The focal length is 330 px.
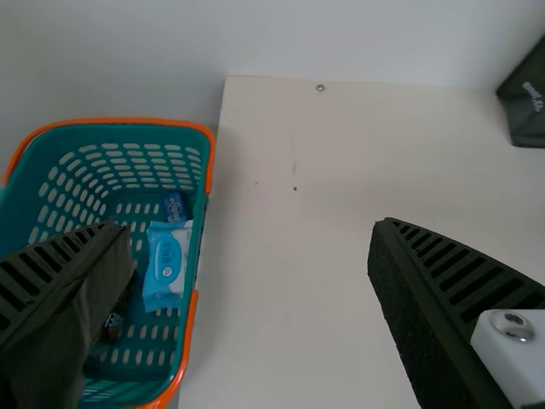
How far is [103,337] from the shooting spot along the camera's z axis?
498mm

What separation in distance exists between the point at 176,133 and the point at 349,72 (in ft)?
1.033

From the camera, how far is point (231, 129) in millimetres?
549

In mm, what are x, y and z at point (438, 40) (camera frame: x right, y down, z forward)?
(259, -248, 515)

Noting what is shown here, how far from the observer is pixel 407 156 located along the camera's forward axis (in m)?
0.524

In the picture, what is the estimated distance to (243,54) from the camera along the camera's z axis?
560mm

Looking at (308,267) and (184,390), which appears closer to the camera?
(184,390)

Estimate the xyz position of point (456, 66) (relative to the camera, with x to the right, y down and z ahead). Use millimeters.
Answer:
(310, -223, 556)

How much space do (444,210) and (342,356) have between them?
0.838 ft

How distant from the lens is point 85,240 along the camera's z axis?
0.333ft

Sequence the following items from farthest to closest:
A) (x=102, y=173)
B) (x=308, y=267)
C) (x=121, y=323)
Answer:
(x=102, y=173) → (x=121, y=323) → (x=308, y=267)

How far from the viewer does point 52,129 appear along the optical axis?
0.478 metres

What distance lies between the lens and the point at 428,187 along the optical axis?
500 mm

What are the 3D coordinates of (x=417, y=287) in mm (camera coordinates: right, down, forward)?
(36, 22, 83)

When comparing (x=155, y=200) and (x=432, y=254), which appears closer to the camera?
(x=432, y=254)

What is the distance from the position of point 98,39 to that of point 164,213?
31.2cm

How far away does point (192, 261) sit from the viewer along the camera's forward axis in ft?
1.276

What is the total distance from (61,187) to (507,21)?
0.716 metres

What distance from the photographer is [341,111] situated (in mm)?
565

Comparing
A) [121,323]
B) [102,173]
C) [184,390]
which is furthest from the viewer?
[102,173]

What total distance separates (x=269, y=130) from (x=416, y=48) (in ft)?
0.888

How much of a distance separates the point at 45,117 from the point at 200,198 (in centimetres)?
47.5

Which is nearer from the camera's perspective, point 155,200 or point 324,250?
point 324,250
